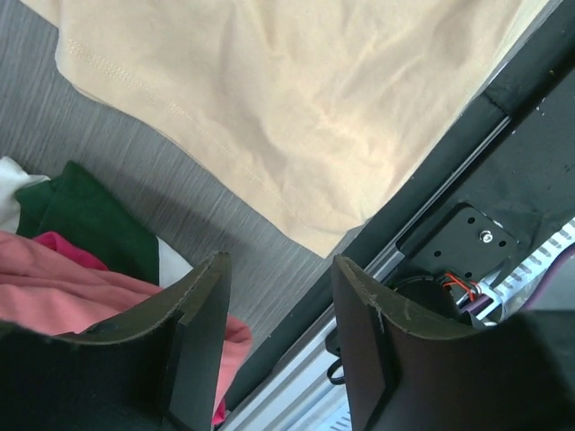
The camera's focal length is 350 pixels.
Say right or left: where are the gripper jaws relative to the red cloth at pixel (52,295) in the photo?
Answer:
Right
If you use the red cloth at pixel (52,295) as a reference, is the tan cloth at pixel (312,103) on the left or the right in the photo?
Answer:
Right
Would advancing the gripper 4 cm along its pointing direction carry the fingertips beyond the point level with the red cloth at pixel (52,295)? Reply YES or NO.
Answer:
YES
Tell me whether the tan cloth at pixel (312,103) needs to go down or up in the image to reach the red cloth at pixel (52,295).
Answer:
Down
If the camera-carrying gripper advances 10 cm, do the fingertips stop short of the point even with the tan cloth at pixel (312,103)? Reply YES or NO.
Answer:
YES
